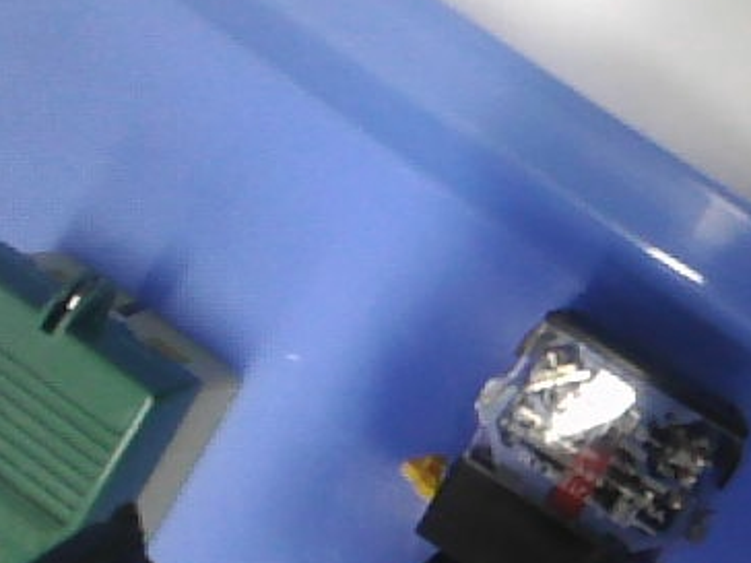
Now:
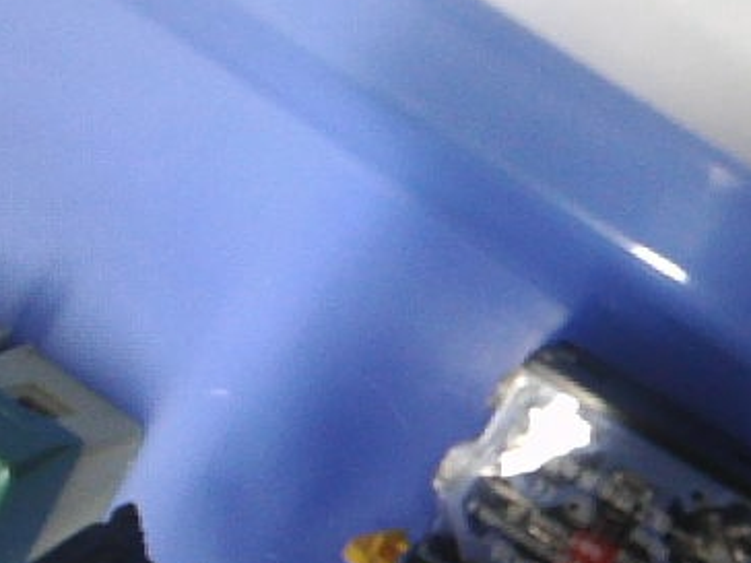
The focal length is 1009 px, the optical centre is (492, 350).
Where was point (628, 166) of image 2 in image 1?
[623, 175]
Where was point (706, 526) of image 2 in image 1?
[675, 438]
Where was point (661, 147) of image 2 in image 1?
[647, 162]
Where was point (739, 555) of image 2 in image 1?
[700, 461]
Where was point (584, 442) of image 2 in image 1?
[589, 376]
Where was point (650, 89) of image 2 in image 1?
[643, 118]
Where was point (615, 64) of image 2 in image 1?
[617, 98]
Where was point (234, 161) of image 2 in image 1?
[317, 168]
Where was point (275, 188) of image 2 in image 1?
[349, 189]
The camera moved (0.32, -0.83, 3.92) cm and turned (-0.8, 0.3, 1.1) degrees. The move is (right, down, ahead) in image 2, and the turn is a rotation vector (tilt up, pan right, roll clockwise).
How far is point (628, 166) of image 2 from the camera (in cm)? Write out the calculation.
In image 1: (623, 175)
Lens distortion: small
Corrected for the turn = (623, 175) rotated by (0.8, -0.3, -1.1) degrees = (614, 158)
Parallax in x = 614 − 628 = -14 px
Pixels from centre = 614 − 492 = 122 px
Depth = (focal length × move right − pixels from centre × move ahead) ÷ parallax = (1009 × 0.32 − 122 × 3.92) ÷ (-14) = (322.88 − 478.24) ÷ (-14) = -155.36 ÷ (-14) = 11.1 cm
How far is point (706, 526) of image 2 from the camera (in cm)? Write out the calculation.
In image 1: (675, 438)
Lens distortion: small
Corrected for the turn = (675, 438) rotated by (0.8, -0.3, -1.1) degrees = (671, 420)
Parallax in y = 420 − 526 = -106 px
Pixels from centre = 420 − 350 = 70 px
Depth = (focal length × move down − pixels from centre × move ahead) ÷ parallax = (1009 × (-0.83) − 70 × 3.92) ÷ (-106) = (-837.47 − 274.4) ÷ (-106) = -1111.87 ÷ (-106) = 10.5 cm
